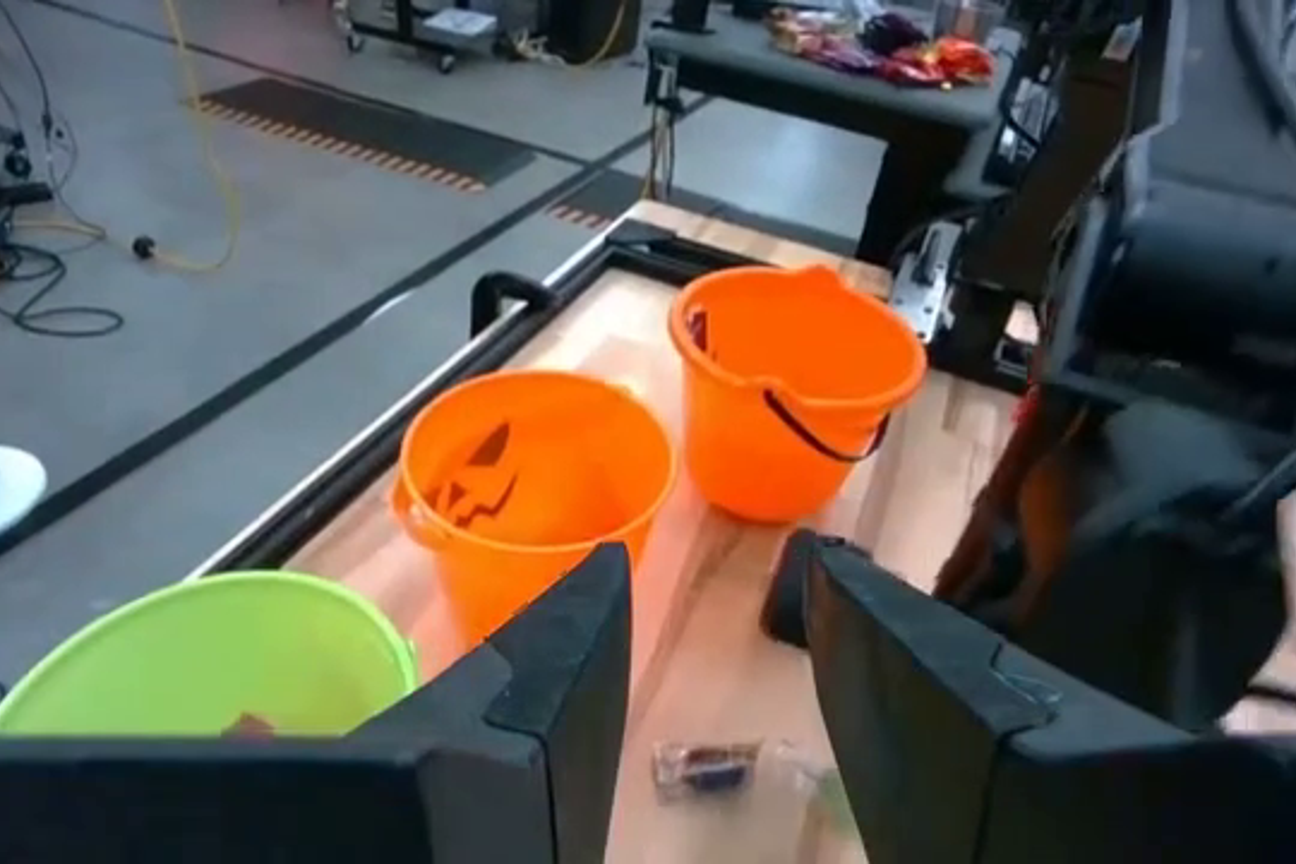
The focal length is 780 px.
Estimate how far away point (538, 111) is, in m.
3.833
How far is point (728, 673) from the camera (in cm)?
45.9
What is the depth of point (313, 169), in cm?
302.8
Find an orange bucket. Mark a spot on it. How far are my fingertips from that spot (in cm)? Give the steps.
Where the fingertips would meet: at (722, 576), depth ≈ 11.0 cm
Orange bucket: at (800, 356), depth ≈ 59.3 cm
Forward = object depth − fingertip depth = 59.3 − 11.0 = 48.3 cm
Right of the fingertips ≈ 10.4 cm
Down from the fingertips ≈ -8.3 cm
Straight-line distance = √(forward² + right² + down²) = √(48.3² + 10.4² + (-8.3)²) = 50.1 cm
